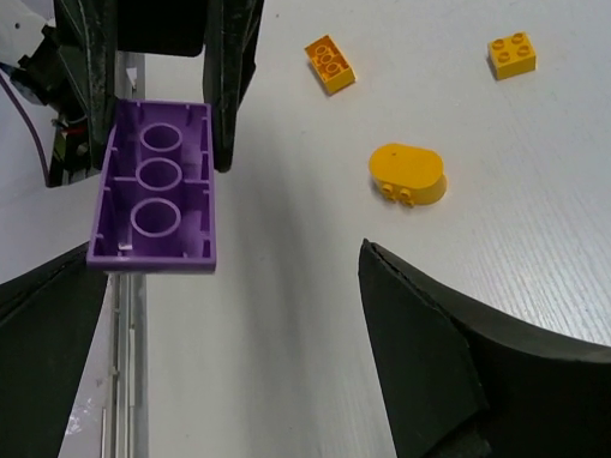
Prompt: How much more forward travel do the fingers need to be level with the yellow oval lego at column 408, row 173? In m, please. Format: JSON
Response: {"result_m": 0.186}

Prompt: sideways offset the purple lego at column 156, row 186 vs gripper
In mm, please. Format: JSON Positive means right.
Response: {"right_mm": -23}

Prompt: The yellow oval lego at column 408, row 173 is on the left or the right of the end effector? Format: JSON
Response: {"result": "right"}

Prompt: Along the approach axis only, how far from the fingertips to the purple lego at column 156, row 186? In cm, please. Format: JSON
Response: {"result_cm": 1.4}

